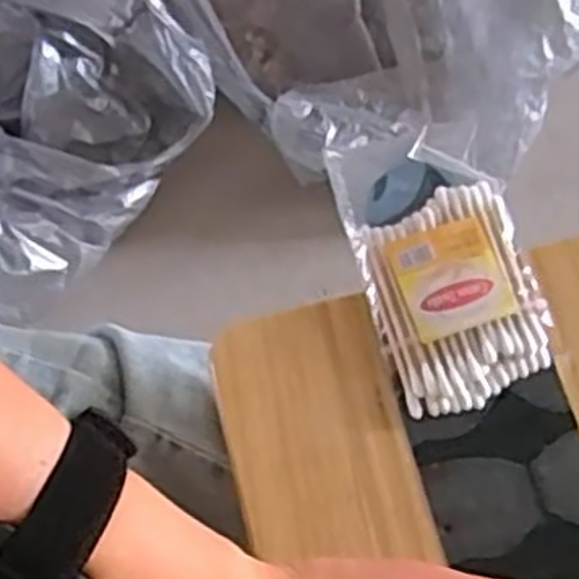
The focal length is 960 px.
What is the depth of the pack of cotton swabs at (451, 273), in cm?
38.0
